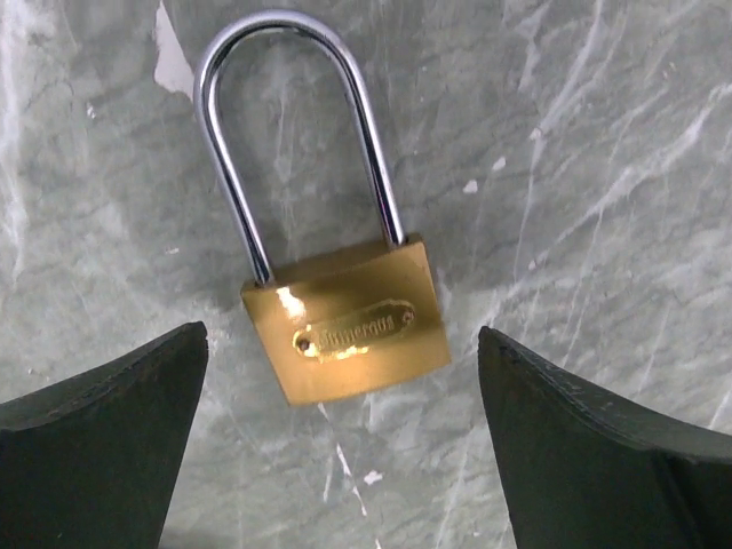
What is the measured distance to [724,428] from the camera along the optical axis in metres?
0.205

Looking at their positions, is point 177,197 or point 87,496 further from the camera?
point 177,197

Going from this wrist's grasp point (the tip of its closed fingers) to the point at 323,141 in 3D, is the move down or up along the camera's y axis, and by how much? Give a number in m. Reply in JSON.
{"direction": "up", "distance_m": 0.057}

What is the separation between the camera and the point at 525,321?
17.5 centimetres

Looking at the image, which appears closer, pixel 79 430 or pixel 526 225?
pixel 79 430

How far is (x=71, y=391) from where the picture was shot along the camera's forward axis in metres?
0.091

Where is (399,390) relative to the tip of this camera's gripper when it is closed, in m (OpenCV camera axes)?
(0.020, 0.024, 0.033)

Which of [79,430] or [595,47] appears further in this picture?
[595,47]

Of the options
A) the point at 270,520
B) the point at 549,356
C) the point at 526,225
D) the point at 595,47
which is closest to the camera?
the point at 595,47

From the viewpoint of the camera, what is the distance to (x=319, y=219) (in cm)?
15.2

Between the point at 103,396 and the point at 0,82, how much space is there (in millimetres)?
96

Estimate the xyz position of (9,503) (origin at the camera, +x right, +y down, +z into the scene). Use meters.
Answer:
(-0.048, 0.031, 0.065)

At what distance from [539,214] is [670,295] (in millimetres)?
62

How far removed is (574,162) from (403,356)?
80 millimetres

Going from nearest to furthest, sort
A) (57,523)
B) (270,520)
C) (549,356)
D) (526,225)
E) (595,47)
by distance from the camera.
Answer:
(57,523) < (595,47) < (526,225) < (549,356) < (270,520)

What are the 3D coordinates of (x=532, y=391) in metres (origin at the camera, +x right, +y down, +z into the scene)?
(0.034, 0.024, 0.100)

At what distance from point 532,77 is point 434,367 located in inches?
3.65

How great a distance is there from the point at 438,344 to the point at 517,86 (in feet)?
0.265

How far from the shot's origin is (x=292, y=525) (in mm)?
206

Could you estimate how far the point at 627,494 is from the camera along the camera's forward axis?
0.065 m

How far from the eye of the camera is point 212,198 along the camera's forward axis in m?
0.147

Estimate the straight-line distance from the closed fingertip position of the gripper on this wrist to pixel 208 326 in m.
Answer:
0.047

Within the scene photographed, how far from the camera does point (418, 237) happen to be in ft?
0.487

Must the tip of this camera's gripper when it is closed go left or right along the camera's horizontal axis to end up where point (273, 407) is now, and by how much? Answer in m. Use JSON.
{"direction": "left", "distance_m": 0.026}

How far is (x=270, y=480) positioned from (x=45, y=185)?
0.434 ft

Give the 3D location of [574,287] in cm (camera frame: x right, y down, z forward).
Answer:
(7.2, 0.5, 17.1)

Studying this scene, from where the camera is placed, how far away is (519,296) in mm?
170
